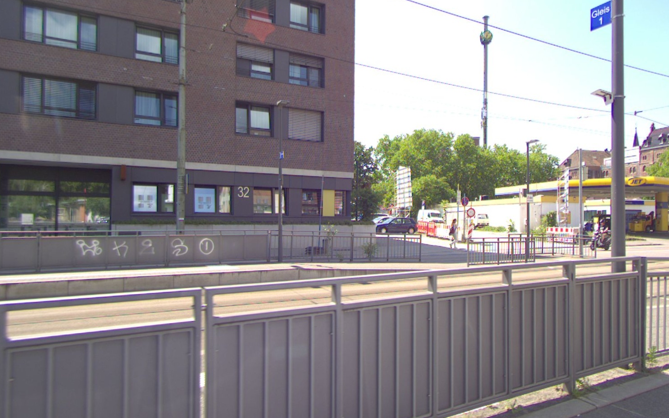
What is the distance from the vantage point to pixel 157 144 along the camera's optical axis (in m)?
20.9

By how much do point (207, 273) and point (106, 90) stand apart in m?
14.1

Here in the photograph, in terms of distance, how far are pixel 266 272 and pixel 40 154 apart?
13.7m

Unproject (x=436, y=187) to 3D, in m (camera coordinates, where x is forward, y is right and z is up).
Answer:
(74.62, 17.28, 3.52)

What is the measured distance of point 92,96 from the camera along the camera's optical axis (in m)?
20.1

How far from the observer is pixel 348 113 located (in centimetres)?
2556

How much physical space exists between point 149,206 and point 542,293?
1778 cm

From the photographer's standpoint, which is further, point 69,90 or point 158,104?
point 158,104

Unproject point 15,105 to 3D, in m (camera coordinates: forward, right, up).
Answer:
(18.70, -13.12, 4.10)

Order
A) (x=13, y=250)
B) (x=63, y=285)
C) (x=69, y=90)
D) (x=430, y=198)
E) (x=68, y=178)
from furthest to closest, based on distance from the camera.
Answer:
(x=430, y=198) > (x=68, y=178) > (x=69, y=90) > (x=13, y=250) > (x=63, y=285)

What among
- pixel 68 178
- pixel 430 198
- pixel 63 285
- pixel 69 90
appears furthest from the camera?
pixel 430 198

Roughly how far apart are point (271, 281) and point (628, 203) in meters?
75.7

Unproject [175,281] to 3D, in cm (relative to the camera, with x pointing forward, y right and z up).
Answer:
(1004, -355, -154)

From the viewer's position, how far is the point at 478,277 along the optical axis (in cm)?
1156

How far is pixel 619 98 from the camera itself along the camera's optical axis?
12.6 feet

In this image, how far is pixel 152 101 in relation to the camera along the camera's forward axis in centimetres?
2142

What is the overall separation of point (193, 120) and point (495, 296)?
17.3 m

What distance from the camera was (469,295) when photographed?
888 cm

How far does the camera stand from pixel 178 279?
10014 millimetres

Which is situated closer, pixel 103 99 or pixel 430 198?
pixel 103 99

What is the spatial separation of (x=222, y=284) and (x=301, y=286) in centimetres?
183

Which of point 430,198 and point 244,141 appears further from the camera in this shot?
point 430,198

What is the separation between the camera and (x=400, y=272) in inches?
490
